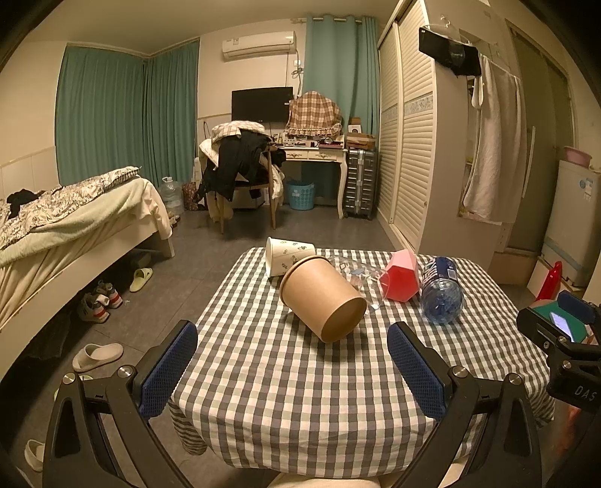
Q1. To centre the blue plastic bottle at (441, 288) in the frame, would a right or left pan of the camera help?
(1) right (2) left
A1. (1) right

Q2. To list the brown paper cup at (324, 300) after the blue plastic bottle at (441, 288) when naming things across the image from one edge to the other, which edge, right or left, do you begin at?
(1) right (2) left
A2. (1) right

